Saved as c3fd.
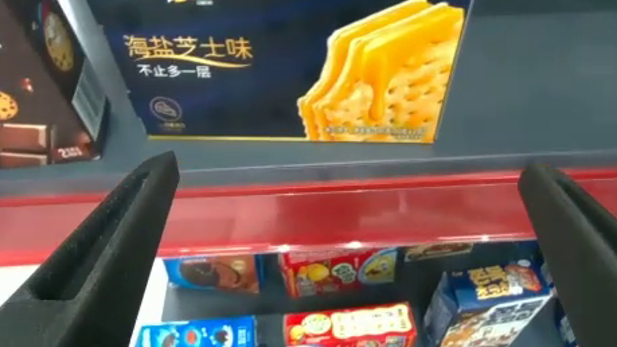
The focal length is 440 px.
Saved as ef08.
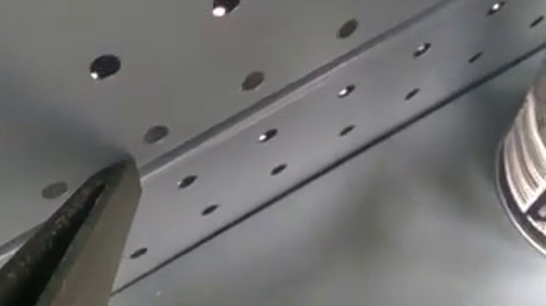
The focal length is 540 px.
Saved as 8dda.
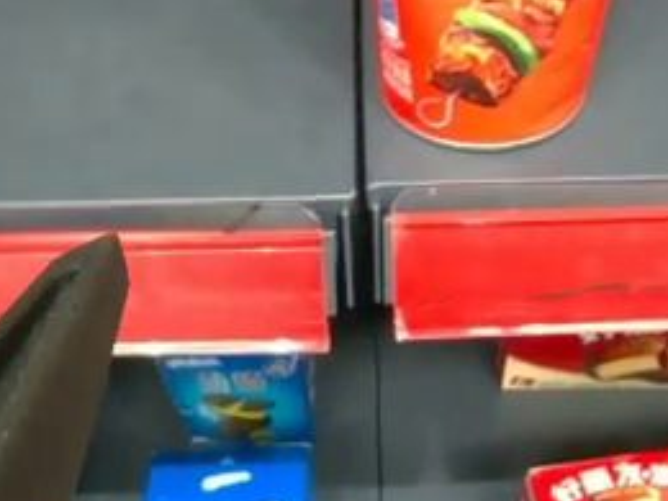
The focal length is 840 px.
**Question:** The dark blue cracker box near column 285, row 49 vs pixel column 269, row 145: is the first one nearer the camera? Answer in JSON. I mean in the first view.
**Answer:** {"value": true}

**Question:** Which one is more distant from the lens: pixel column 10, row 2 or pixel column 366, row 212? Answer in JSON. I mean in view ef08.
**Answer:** {"value": "pixel column 366, row 212"}

